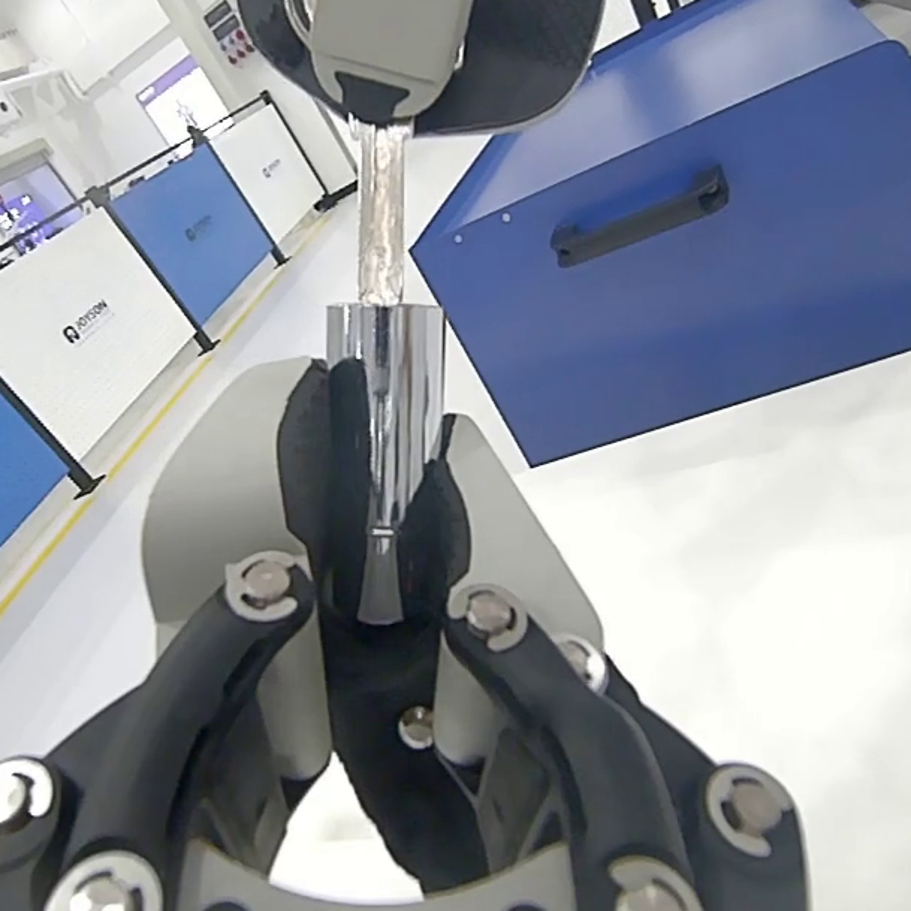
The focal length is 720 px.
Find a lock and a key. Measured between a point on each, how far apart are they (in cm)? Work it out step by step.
Lock: pixel (385, 383), depth ~ 10.8 cm
Key: pixel (385, 226), depth ~ 11.6 cm
Offset in the image plane ~ 2.6 cm
Depth offset = 11.6 - 10.8 = 0.8 cm
Total distance = sqrt(offset in the image plane**2 + depth offset**2) = sqrt(2.6**2 + 0.8**2) = 2.7 cm
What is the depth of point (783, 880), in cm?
6.5
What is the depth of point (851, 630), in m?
0.39
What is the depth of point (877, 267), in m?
0.55
